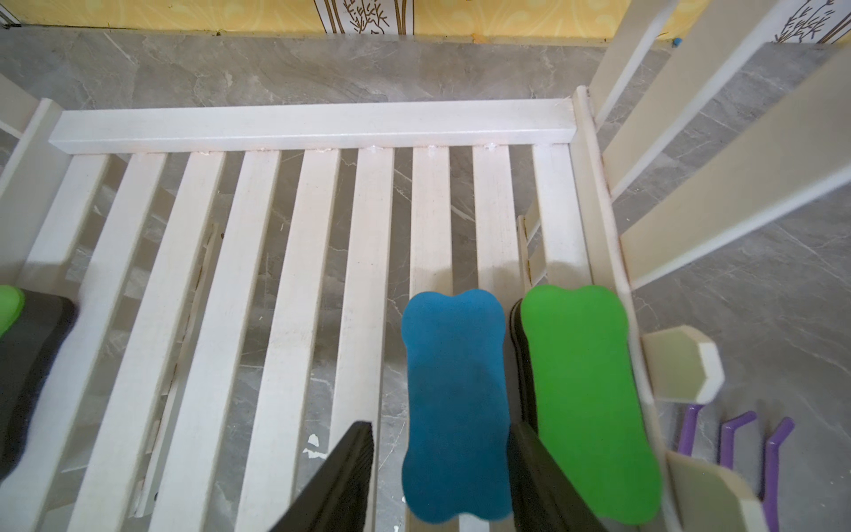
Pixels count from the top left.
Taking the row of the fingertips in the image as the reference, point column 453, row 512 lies below it.
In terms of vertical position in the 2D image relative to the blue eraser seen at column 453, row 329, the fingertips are further down.
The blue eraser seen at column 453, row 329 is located 35 mm from the end effector's fingertips.
